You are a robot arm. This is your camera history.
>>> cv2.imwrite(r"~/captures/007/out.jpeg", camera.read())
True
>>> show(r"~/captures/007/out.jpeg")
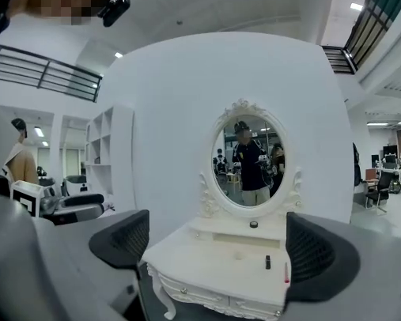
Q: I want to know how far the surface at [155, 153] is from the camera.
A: 110.7 cm
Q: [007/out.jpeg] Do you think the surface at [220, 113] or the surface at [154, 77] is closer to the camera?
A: The surface at [220, 113]
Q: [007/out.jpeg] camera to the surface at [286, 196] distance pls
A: 56.4 cm
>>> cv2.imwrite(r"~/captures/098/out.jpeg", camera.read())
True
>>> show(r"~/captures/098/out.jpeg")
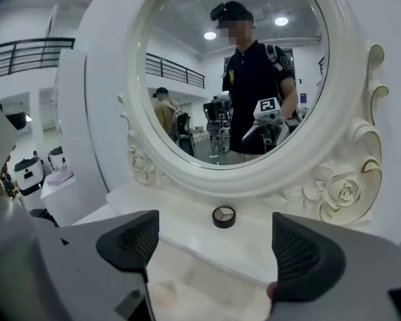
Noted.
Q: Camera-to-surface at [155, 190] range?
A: 39.0 cm
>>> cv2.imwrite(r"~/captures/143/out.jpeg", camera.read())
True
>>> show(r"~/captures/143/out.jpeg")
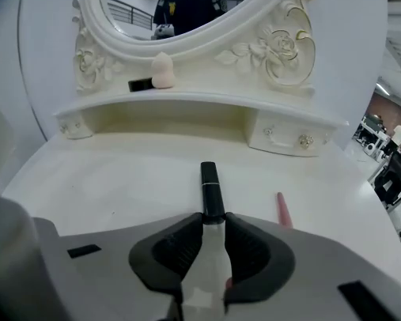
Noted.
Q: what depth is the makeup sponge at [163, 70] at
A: 16.1 cm
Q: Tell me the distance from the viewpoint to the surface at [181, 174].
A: 17.1 cm
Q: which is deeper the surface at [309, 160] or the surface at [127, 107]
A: The surface at [127, 107]
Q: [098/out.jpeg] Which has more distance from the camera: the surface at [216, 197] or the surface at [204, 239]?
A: The surface at [216, 197]
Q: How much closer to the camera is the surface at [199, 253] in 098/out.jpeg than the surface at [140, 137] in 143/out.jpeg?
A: 6.8 cm
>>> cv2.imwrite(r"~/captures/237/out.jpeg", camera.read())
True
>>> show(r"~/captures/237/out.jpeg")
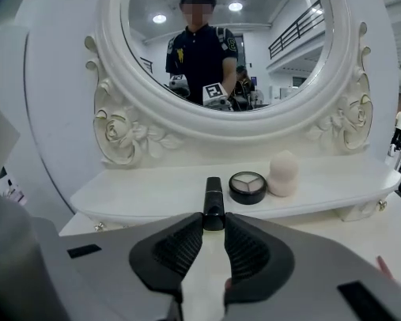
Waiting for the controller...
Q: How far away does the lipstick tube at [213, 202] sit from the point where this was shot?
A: 11.6 cm
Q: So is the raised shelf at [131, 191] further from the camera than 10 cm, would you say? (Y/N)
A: Y
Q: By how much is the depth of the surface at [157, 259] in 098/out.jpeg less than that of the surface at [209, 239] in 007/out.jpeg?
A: 42.5 cm
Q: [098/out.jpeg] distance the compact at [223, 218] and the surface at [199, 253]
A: 9.0 cm
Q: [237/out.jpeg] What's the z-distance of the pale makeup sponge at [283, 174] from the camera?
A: 12.1 cm
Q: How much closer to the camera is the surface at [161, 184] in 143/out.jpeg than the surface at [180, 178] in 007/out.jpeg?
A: 80.0 cm
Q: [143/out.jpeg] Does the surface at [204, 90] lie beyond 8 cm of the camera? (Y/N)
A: Y
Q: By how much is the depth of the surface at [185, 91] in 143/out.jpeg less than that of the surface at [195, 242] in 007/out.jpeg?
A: 50.5 cm
